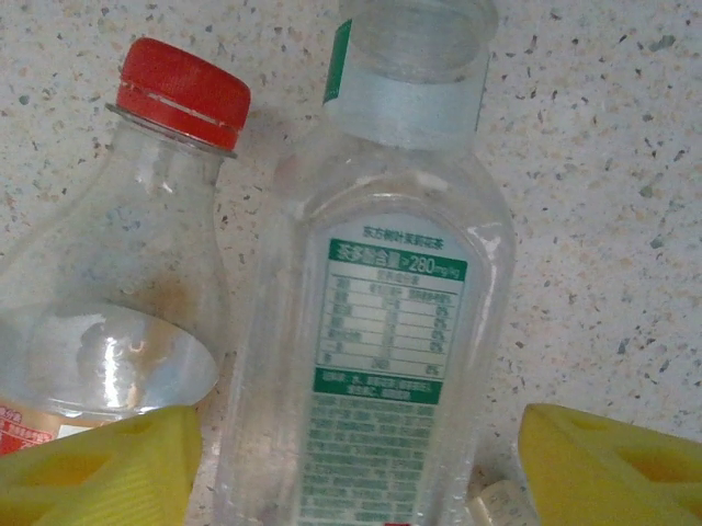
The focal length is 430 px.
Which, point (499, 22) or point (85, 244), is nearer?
point (85, 244)

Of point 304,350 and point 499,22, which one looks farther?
point 499,22

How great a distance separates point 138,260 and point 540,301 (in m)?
0.123

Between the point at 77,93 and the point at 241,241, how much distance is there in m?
0.072

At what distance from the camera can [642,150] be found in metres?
0.134

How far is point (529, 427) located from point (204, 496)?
13.2 centimetres

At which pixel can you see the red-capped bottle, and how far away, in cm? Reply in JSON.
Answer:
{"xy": [143, 252], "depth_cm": 10.9}

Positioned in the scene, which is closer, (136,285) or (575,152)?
(136,285)

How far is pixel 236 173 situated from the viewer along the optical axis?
142 mm

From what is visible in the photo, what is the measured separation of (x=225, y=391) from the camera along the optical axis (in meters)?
0.156

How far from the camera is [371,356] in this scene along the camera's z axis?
87 mm

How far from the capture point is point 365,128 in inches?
3.88

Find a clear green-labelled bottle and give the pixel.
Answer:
[384,329]

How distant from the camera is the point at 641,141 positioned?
13.3 cm

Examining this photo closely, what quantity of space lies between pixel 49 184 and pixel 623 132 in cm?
19.0

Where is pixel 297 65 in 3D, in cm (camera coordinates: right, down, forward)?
(-1.7, -6.4, 13.5)

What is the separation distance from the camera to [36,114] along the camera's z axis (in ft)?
0.465

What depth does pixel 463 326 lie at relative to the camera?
92mm

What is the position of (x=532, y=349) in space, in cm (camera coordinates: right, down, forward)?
(6.2, 2.8, 14.7)
